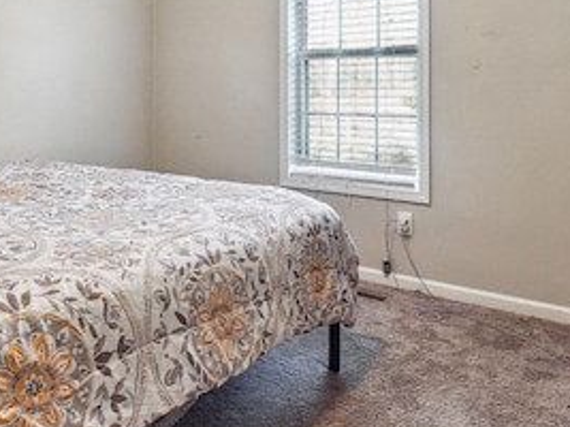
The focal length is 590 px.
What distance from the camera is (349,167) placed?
3.63 m

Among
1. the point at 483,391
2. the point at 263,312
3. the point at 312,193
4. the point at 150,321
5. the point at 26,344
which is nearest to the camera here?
the point at 26,344

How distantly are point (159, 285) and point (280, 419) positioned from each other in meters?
0.84

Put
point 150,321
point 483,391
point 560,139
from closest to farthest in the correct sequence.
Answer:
point 150,321, point 483,391, point 560,139

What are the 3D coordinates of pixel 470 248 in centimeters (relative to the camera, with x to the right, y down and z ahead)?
(91, 15, 331)

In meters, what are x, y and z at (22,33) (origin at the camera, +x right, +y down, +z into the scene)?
(-1.57, -1.07, 3.19)

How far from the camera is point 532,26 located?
117 inches

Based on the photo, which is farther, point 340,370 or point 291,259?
point 340,370

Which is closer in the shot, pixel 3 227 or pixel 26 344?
pixel 26 344

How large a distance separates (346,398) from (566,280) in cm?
140

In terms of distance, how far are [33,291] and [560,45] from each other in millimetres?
2662

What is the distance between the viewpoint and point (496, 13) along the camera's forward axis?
3.04 m

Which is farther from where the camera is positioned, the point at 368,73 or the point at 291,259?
the point at 368,73

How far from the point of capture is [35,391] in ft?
3.88

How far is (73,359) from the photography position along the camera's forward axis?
127 centimetres

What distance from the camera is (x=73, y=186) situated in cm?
244

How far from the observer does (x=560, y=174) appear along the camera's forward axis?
3.05 meters

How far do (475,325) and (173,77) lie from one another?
2419 millimetres

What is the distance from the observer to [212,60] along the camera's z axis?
3891 mm

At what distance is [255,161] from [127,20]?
53.2 inches

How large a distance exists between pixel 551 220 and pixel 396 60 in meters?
1.10

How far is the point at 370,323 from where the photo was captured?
9.78ft

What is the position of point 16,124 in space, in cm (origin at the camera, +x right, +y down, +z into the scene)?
(-161, -52, 326)
